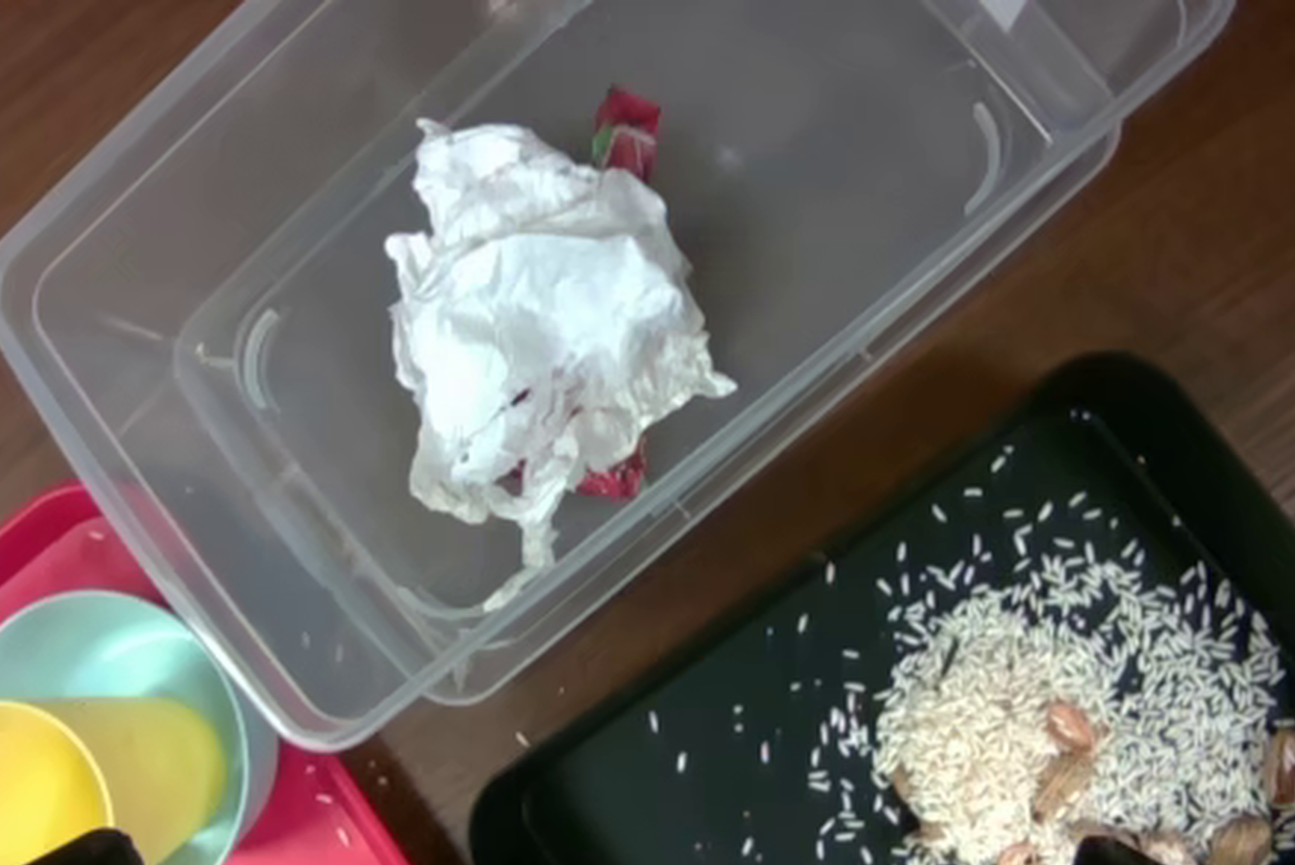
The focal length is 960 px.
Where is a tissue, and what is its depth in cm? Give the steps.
Position in the image: (547, 320)
Edges: (405, 385), (687, 278)
Size in the image = sqrt((687 - 405)^2 + (385 - 278)^2) = 302 px
Real size ≈ 10.0 cm
Depth = focal length * real size / size in the image = 960 * 10.0 / 302 = 31.8 cm
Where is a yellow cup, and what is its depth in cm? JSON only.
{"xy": [51, 769], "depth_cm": 32.7}
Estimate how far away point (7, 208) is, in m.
0.40
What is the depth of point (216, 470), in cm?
35.3
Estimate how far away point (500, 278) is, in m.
0.31
